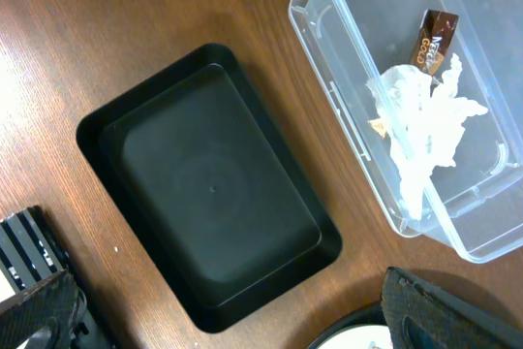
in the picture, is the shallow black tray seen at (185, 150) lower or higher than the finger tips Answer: higher
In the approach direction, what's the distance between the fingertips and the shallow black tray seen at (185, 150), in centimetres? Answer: 26.9
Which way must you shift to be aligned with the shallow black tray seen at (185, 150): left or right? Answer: left
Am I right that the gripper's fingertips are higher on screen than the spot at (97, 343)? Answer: yes
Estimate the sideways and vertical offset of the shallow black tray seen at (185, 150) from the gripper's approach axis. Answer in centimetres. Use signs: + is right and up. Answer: -5.5, -6.3
